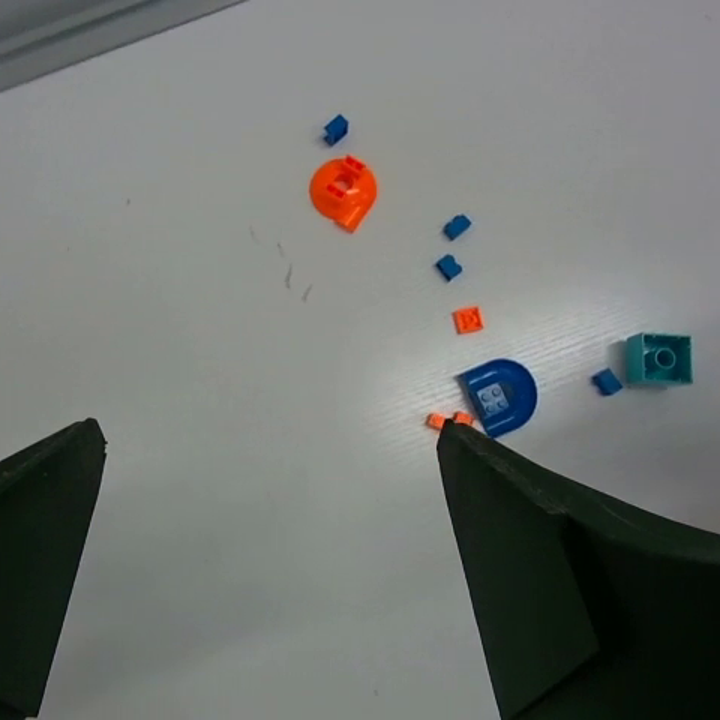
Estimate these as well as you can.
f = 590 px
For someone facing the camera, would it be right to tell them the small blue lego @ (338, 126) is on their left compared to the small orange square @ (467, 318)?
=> no
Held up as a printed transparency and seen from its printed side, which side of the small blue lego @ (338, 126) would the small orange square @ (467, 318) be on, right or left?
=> right
